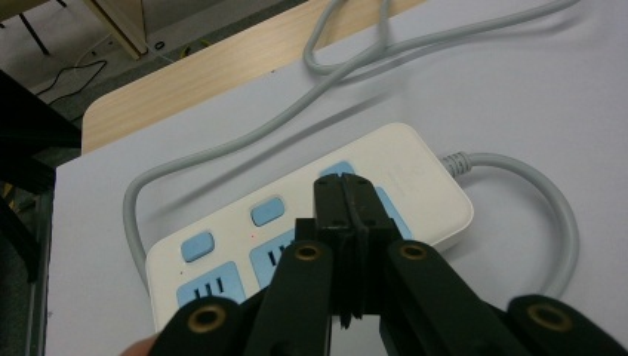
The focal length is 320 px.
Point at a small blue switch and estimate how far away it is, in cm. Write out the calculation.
Location: (197, 246)
Edge pixels: (182, 254), (212, 239)
Span in pixels = √((212 − 182)² + (254 − 239)²) = 34 px
Actual span ≈ 1.8 cm
Distance from the camera = focal length × actual span ÷ span in pixels = 320 × 1.8 ÷ 34 = 16.9 cm
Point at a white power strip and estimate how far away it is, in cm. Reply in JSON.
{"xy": [216, 258], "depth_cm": 16.7}
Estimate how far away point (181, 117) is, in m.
0.264
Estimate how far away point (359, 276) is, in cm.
7.9
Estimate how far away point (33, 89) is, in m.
1.552
